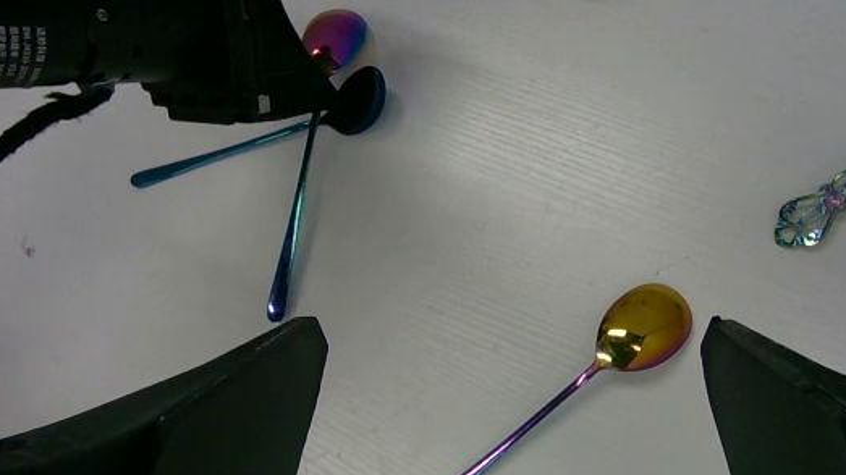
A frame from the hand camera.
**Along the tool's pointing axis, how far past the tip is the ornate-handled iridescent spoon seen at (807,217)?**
about 14.0 centimetres

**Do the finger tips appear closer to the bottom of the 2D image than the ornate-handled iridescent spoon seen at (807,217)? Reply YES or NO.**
YES

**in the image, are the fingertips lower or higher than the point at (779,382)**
higher

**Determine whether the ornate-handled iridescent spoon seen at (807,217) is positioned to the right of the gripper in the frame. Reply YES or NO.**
YES

